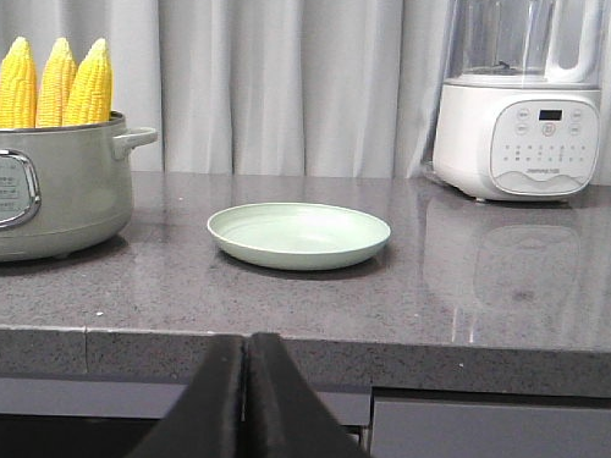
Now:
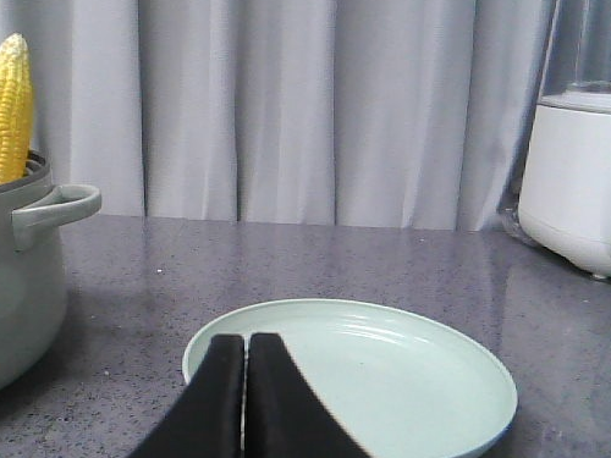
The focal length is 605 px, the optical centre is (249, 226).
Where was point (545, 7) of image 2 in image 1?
[449, 16]
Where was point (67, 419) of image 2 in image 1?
[143, 255]
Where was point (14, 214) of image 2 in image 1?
[113, 138]
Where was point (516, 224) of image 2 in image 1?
[432, 171]
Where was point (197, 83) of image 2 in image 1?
[202, 72]
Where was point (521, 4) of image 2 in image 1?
[433, 13]
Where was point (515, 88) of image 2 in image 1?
[431, 74]
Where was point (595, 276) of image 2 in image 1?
[477, 199]
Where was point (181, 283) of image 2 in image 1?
[197, 205]
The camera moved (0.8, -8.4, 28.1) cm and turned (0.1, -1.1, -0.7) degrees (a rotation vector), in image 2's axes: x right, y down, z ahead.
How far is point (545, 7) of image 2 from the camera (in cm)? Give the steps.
Match in image 1: (449, 16)
Lens distortion: small
Corrected for the turn = (449, 16) rotated by (-0.1, 1.1, 0.7) degrees = (464, 18)
Shift in x = 464 - 545 = -81 px
Pixels from centre = 464 - 249 = 215 px
Depth = (focal length · move right - pixels from centre · move ahead) / shift = (605 · 0.8 - 215 · 28.1) / (-81) = (484 - 6041.5) / (-81) = -5557.5 / (-81) = 68.6 cm
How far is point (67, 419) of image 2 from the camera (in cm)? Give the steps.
Match in image 1: (143, 255)
Lens distortion: small
Corrected for the turn = (143, 255) rotated by (-0.1, 1.1, 0.7) degrees = (155, 255)
Shift in y = 255 - 419 = -164 px
Pixels from centre = 255 - 226 = 29 px
Depth = (focal length · move down - pixels from centre · move ahead) / shift = (605 · (-8.4) - 29 · 28.1) / (-164) = (-5082 - 814.9) / (-164) = -5896.9 / (-164) = 36.0 cm
